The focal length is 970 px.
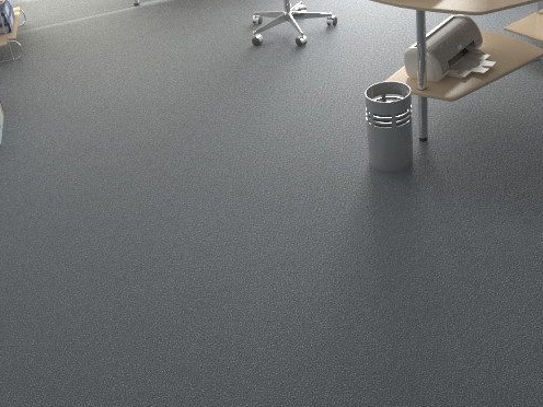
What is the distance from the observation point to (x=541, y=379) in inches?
132

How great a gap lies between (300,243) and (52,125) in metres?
1.91

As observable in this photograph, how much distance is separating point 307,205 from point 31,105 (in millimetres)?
2050

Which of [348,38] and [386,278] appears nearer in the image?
[386,278]

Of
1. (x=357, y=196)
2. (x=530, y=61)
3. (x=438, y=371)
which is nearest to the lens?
(x=438, y=371)

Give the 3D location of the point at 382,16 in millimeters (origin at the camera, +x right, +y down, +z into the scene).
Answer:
(687, -1154, 6116)

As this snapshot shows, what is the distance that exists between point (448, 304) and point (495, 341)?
0.88 feet

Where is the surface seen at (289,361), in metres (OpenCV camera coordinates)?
(0.07, 0.59, 3.57)

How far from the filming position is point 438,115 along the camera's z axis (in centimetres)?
500

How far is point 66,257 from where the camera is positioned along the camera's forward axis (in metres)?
4.29

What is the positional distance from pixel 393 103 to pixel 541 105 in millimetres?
989

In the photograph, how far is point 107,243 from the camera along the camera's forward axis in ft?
14.3

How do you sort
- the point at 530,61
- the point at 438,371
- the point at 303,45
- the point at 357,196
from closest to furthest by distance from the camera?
the point at 438,371 < the point at 357,196 < the point at 530,61 < the point at 303,45

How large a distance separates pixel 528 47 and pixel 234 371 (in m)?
2.38

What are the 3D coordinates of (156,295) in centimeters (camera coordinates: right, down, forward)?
(-48, 38, 399)

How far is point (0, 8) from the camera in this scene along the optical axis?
20.6 ft

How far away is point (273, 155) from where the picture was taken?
191 inches

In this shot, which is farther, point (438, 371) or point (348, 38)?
point (348, 38)

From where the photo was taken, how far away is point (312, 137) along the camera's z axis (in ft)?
16.3

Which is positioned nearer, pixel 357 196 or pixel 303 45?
pixel 357 196

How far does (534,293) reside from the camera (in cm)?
375

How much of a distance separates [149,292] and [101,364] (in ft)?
1.48

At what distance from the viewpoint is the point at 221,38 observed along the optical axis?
20.1ft
